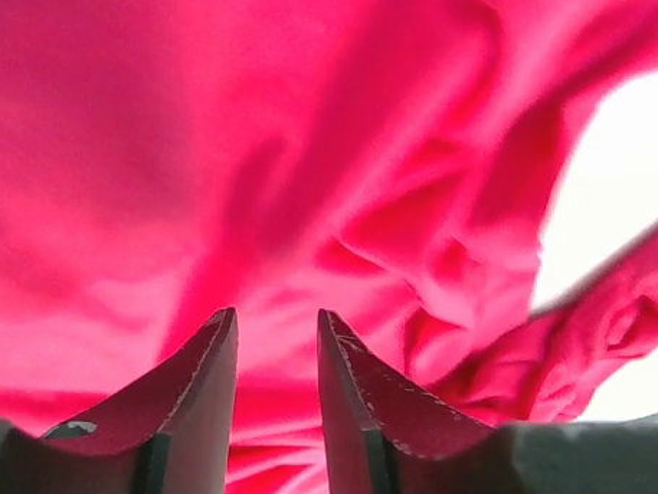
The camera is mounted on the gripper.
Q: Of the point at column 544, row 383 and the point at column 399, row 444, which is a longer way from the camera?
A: The point at column 544, row 383.
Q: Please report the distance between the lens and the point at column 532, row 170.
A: 18.8 cm.
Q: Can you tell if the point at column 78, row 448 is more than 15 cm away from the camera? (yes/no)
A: No.
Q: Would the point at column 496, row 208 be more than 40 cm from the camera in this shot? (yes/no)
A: No.
